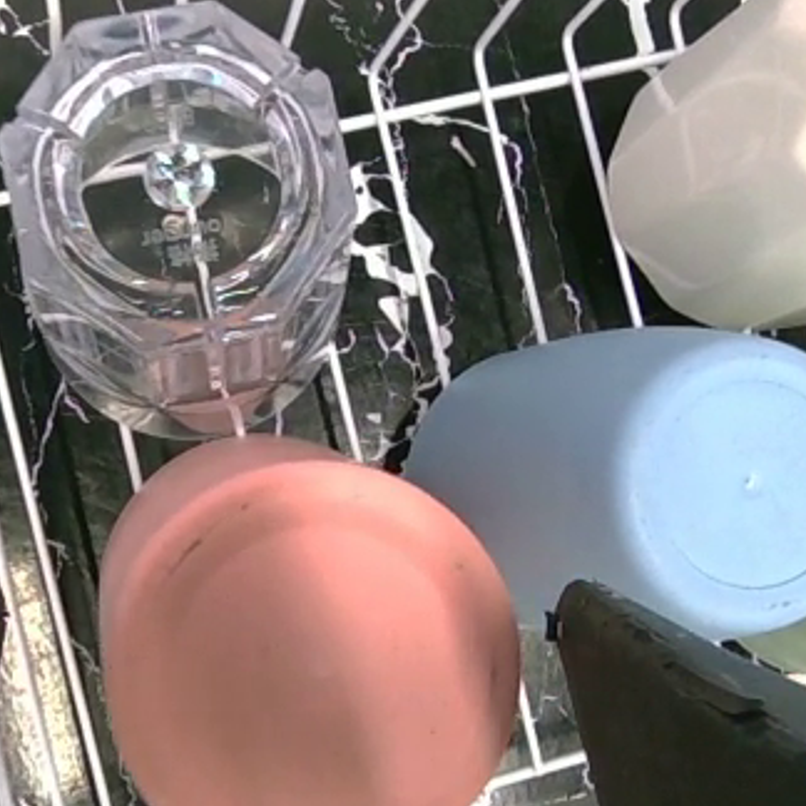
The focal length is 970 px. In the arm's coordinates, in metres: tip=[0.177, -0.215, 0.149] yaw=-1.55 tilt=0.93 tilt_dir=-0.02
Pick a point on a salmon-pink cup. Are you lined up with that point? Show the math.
Salmon-pink cup: pixel (304, 620)
Going straight down, the gripper lands at: (282, 607)
Offset right in the picture ≈ 0.002 m
Offset up in the picture ≈ 0.000 m
Picture right, in the arm's axes = (cos(yaw), sin(yaw)) = (cos(-1.55), sin(-1.55)) = (0.021, -1.000)
Picture up, in the arm's axes = (-sin(yaw), cos(yaw)) = (1.000, 0.021)
Move = offset right × picture right + offset up × picture up = 0.002 × (0.021, -1.000) + 0.000 × (1.000, 0.021) = (0.000, -0.002) m
New position = tip + move = (0.177, -0.215) + (0.000, -0.002) = (0.177, -0.217) m
Length of the move = √(0.000² + (-0.002)²) = 0.002 m
Lined up (within 0.02 m)? 0.002 < 0.02, so yes
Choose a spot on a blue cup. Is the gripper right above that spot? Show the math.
Blue cup: pixel (692, 471)
Going straight down, the gripper lands at: (282, 607)
Offset right in the picture ≈ 0.071 m
Offset up in the picture ≈ 0.023 m
Picture right, in the arm's axes = (cos(yaw), sin(yaw)) = (cos(-1.55), sin(-1.55)) = (0.021, -1.000)
Picture up, in the arm's axes = (-sin(yaw), cos(yaw)) = (1.000, 0.021)
Move = offset right × picture right + offset up × picture up = 0.071 × (0.021, -1.000) + 0.023 × (1.000, 0.021) = (0.024, -0.071) m
New position = tip + move = (0.177, -0.215) + (0.024, -0.071) = (0.201, -0.286) m
Length of the move = √(0.024² + (-0.071)²) = 0.075 m
Lined up (within 0.02 m)? 0.075 ≥ 0.02, so no
